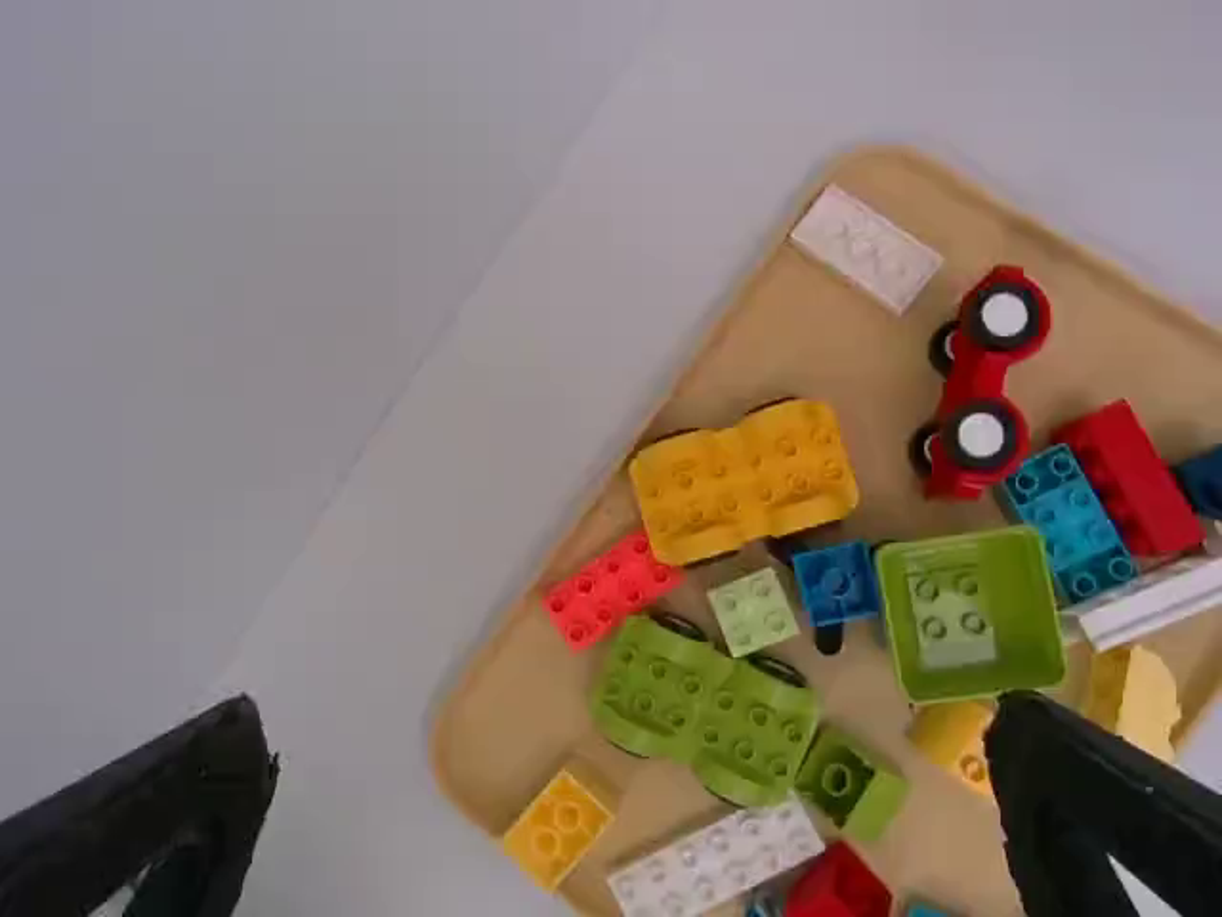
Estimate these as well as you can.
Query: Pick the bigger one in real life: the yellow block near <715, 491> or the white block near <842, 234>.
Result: yellow block
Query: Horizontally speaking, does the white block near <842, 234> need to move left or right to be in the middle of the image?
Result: left
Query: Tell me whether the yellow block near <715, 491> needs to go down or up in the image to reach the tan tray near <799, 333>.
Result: up
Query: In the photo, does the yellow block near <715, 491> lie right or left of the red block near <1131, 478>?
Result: left
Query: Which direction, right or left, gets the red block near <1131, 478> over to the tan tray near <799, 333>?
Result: left
